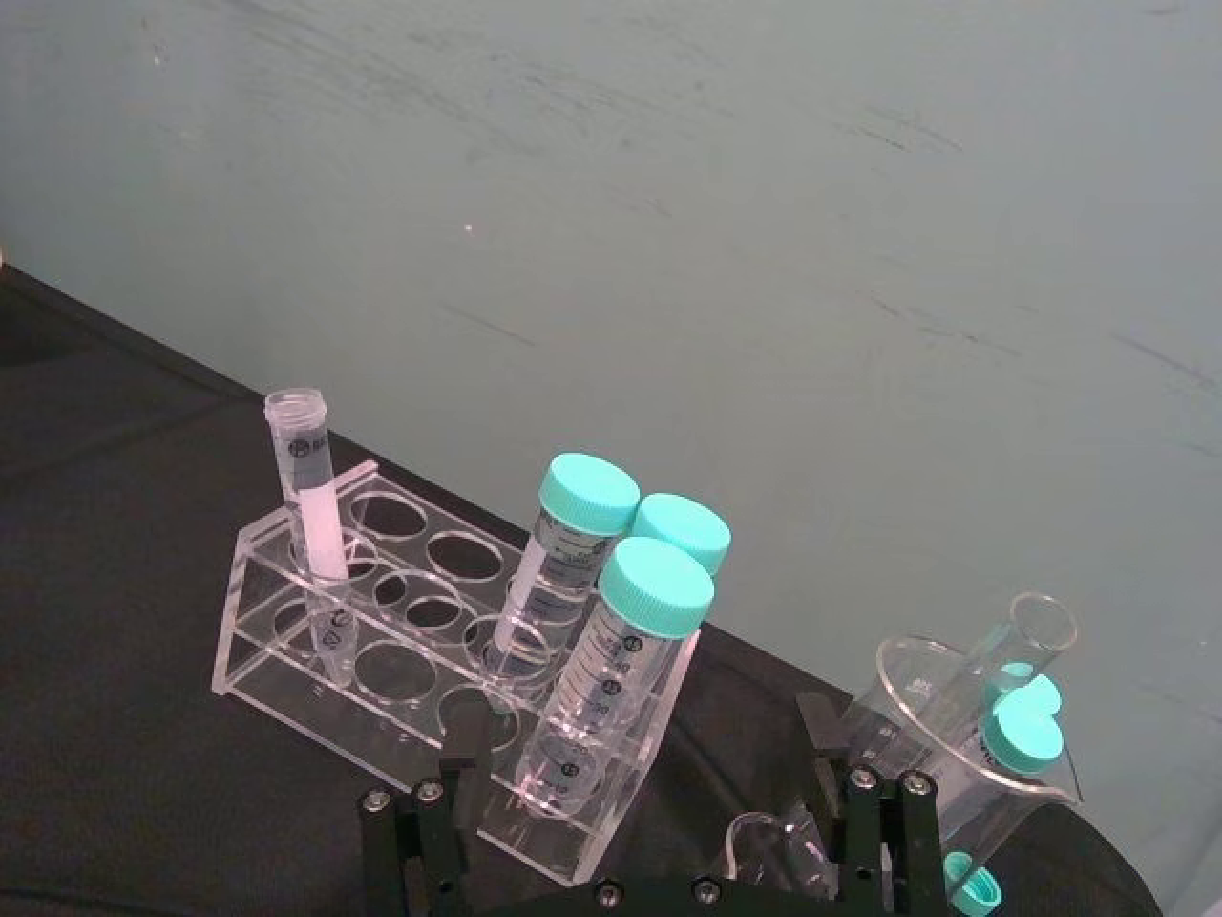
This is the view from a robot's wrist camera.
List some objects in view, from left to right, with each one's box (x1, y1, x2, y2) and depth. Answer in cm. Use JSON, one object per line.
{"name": "centrifuge tube with teal cap", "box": [481, 453, 640, 684], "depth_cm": 25.2}
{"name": "centrifuge tube with teal cap", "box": [516, 537, 714, 816], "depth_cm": 23.4}
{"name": "teal cap", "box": [538, 453, 640, 537], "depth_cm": 25.3}
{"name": "teal cap", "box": [600, 537, 714, 640], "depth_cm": 23.6}
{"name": "teal cap", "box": [630, 493, 731, 575], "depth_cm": 26.3}
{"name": "clear glass beaker", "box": [712, 804, 838, 900], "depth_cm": 31.1}
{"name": "centrifuge tube with teal cap", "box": [924, 674, 1064, 837], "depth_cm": 24.6}
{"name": "teal cap", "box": [983, 690, 1064, 776], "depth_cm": 24.6}

